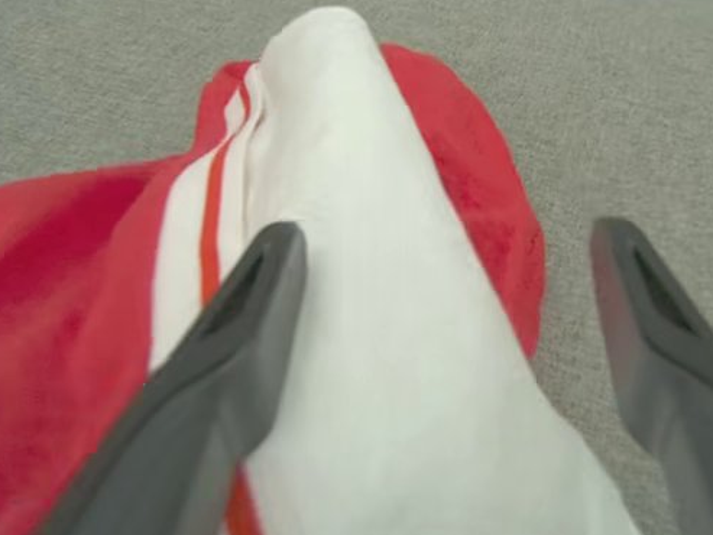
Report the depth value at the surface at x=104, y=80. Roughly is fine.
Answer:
Approximately 26 centimetres.
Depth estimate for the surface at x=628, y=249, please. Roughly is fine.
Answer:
Approximately 10 centimetres.
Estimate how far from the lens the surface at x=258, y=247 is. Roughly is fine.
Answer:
Approximately 10 centimetres.
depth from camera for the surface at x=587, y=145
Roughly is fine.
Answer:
Approximately 23 centimetres.
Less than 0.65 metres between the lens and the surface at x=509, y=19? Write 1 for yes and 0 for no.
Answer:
1
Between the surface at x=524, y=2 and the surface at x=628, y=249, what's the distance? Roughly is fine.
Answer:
Approximately 22 centimetres.
